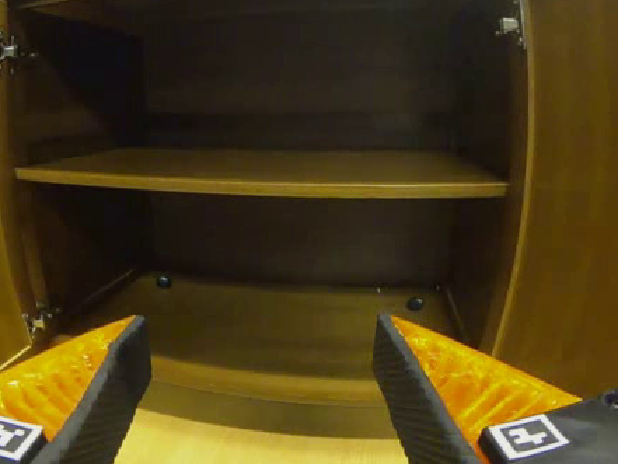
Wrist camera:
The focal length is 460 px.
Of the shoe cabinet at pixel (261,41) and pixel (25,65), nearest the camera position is pixel (25,65).
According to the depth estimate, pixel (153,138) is 70.8 cm from the camera.
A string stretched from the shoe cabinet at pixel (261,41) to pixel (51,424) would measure 66.5 cm.
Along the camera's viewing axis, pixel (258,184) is 38.8 cm out.
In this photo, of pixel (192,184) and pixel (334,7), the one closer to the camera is pixel (192,184).
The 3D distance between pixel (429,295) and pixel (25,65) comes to 72.2 cm.
